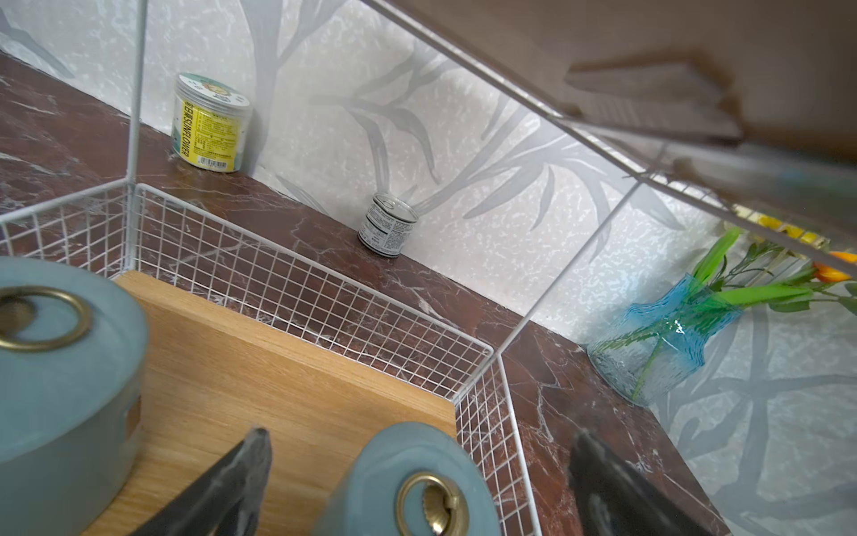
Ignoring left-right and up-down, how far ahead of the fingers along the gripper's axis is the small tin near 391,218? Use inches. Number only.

13.8

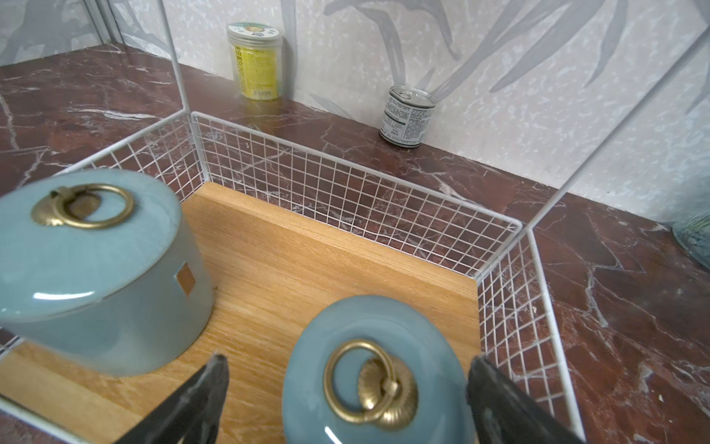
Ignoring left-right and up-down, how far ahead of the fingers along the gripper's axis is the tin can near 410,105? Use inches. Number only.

13.0

